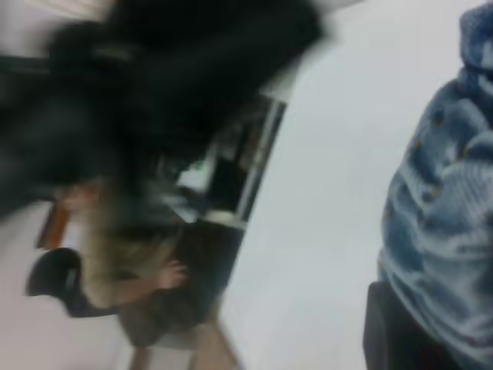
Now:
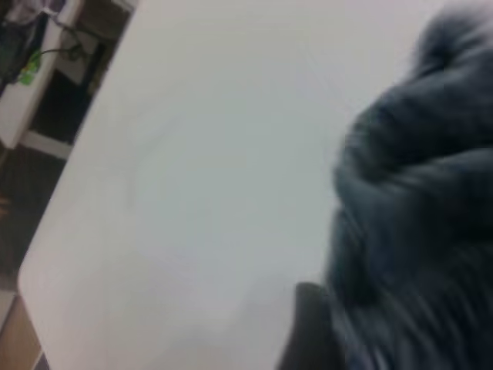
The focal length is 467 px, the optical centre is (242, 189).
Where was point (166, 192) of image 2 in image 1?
[332, 242]
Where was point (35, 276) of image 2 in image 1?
[237, 318]
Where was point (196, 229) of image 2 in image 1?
[360, 267]
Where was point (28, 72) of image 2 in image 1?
[198, 160]
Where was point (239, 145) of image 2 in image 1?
[385, 201]
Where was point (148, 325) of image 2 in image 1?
[333, 342]
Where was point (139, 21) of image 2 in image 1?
[294, 115]
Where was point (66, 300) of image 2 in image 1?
[266, 333]
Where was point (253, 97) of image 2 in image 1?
[391, 164]
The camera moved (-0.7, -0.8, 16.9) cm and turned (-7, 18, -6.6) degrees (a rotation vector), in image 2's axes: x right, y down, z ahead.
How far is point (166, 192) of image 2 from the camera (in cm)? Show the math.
Same point in image 1: (332, 242)
Lens distortion: small
Corrected for the turn = (332, 242) rotated by (7, -18, 6.6) degrees = (181, 186)
Disparity in x = 181 - 166 = 15 px
Pixels from centre = 181 - 242 = -61 px
Depth = (focal length * move right - pixels from centre * move ahead) / disparity = (467 * (-0.7) - (-61) * 16.9) / 15 = (-326.9 - (-1030.9)) / 15 = 704 / 15 = 46.9 cm
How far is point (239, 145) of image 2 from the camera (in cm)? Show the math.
Same point in image 1: (385, 201)
Lens distortion: small
Corrected for the turn = (385, 201) rotated by (7, -18, 6.6) degrees = (235, 152)
Disparity in y = 152 - 145 = 7 px, too small to triangulate
Depth by eye ~ 41.6 cm
